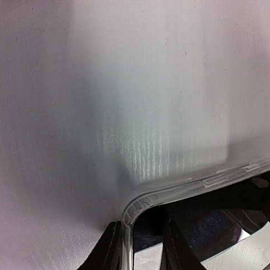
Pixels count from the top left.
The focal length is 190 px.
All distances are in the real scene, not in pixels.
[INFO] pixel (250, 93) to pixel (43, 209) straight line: 15 cm
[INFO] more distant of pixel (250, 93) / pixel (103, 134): Pixel (250, 93)
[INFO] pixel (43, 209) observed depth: 8 cm
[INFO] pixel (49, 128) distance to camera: 8 cm
